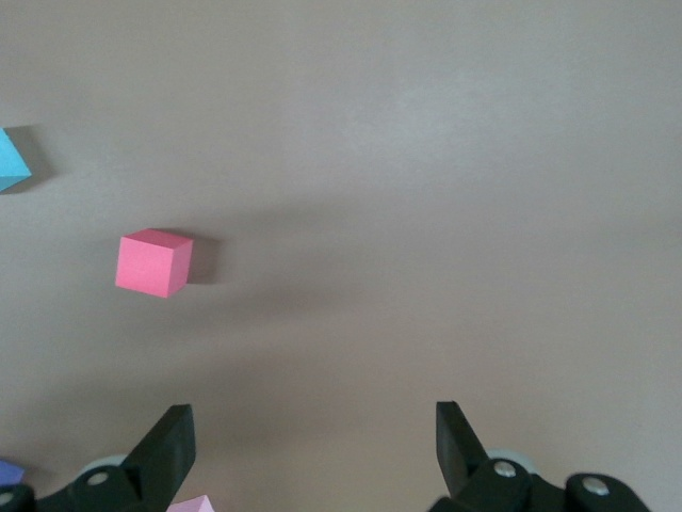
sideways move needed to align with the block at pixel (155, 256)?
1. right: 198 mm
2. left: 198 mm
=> 2
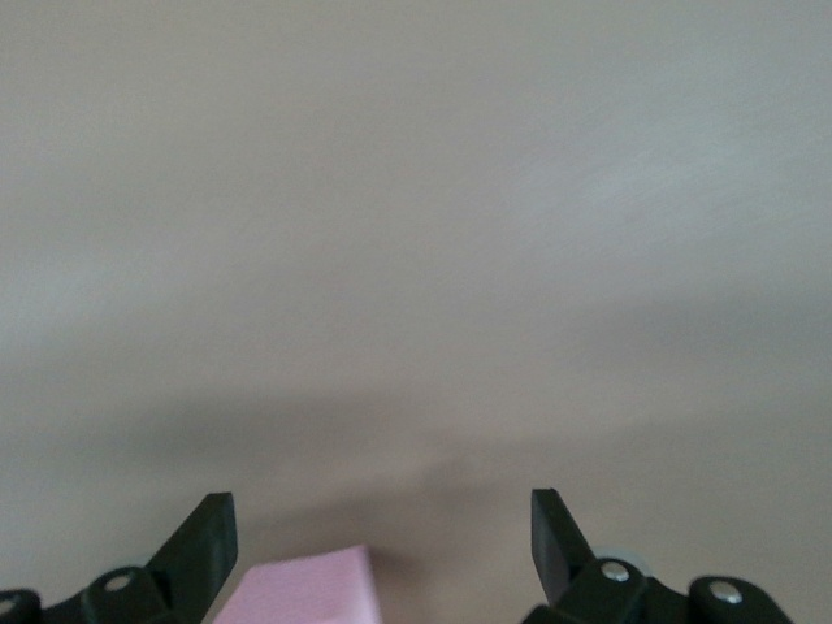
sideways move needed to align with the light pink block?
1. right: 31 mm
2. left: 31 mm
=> 2
